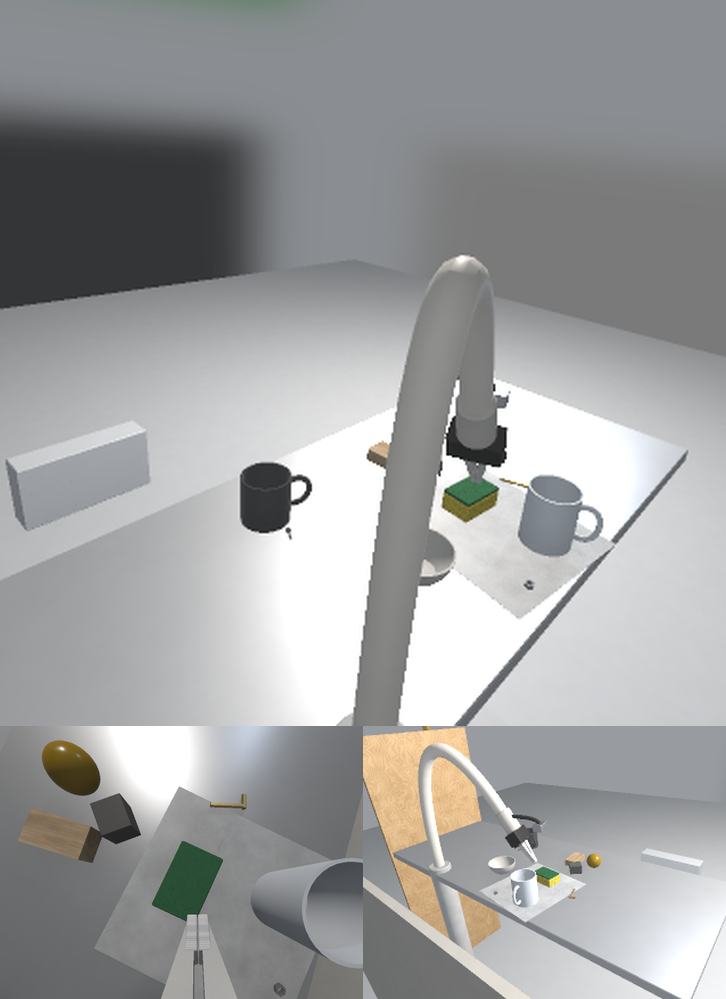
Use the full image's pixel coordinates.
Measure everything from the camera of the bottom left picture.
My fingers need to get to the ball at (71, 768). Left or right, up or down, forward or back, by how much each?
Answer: left: 146 mm, up: 126 mm and forward: 112 mm
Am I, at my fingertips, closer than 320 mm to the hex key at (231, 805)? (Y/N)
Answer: Y
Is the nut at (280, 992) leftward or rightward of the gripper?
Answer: right
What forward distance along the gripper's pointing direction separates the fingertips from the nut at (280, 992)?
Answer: 10 mm
